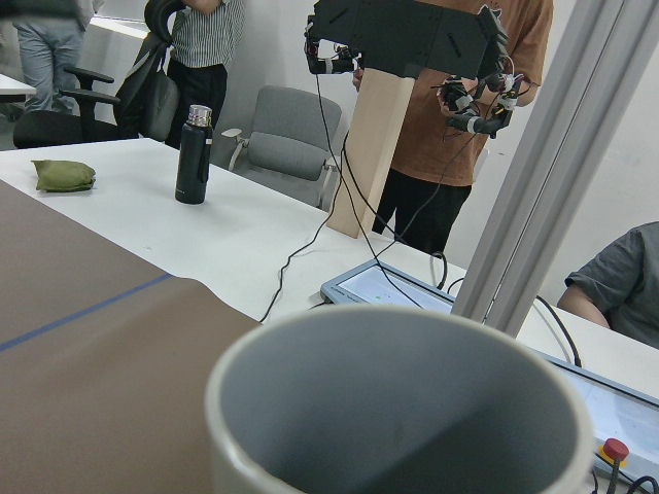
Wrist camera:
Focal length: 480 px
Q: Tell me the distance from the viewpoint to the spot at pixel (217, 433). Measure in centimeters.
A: Approximately 9.7 centimeters.
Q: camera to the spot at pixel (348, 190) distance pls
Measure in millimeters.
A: Somewhere near 1167 millimeters.
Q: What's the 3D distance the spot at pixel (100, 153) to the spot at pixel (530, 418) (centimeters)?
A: My estimate is 141.8 centimeters.
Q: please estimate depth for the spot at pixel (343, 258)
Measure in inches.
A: About 42.2 inches.
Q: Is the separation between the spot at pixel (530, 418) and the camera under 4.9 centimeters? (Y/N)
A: N
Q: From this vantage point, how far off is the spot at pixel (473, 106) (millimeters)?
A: It's 1312 millimeters away.
